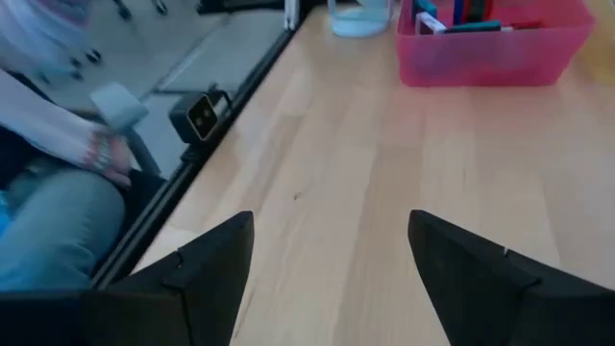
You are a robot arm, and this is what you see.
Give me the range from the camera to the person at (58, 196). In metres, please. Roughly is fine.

I'd say 0.62 m.

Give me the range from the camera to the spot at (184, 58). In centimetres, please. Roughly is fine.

264 cm from the camera.

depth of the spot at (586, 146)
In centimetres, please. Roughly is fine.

About 28 cm.

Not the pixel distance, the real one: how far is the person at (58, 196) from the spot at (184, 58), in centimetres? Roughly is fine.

~233 cm

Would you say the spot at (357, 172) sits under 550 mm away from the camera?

Yes.

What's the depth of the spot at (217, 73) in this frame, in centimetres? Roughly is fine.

Around 222 cm.

